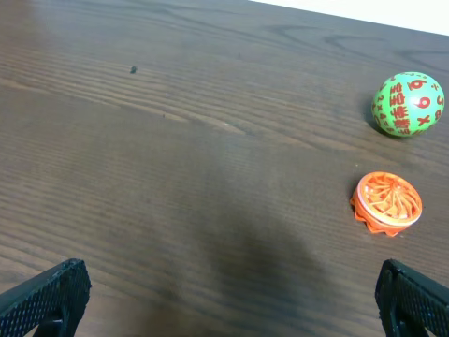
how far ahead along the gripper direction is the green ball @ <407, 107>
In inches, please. Depth-wise, along the approach, the green ball @ <407, 107> lies in front of the fingers by 8.6 inches.
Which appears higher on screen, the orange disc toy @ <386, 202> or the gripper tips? The orange disc toy @ <386, 202> is higher in the picture.
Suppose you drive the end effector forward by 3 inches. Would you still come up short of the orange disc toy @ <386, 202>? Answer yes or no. yes
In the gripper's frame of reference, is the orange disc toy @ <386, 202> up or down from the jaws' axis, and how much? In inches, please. In the gripper's own frame, the vertical correction needed to align with the orange disc toy @ <386, 202> is 2.3 inches down.
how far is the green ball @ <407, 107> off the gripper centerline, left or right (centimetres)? In the left-right direction, the green ball @ <407, 107> is displaced from the claw by 17.3 centimetres right.
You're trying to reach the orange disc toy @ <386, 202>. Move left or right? In this image, the orange disc toy @ <386, 202> sits on the gripper's right.
